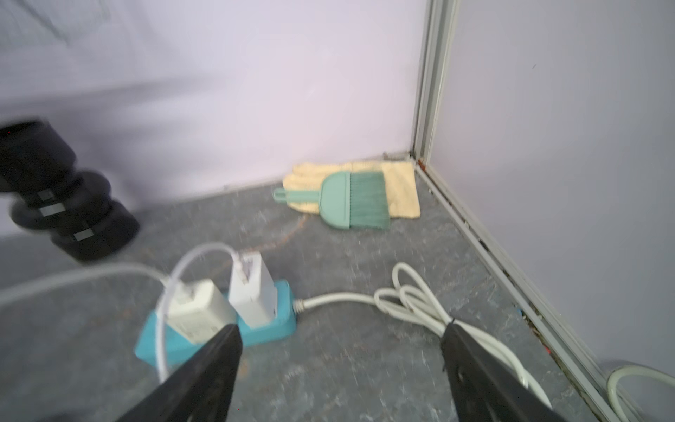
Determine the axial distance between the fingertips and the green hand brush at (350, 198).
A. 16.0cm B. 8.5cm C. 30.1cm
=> C. 30.1cm
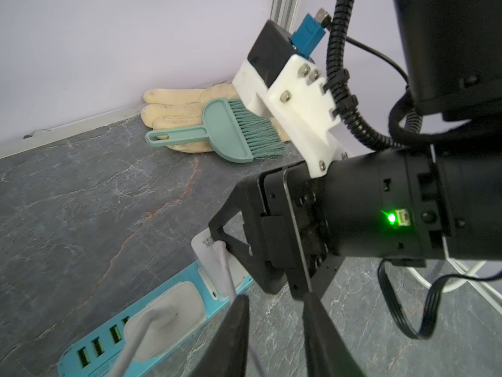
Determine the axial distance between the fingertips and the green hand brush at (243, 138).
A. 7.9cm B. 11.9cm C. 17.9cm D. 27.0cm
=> D. 27.0cm
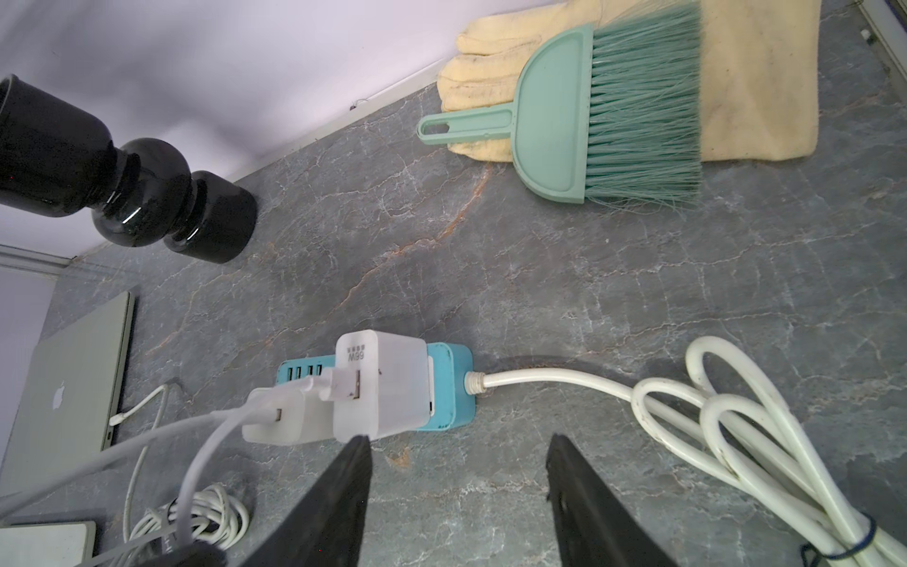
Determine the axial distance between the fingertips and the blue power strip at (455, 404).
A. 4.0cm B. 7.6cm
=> B. 7.6cm
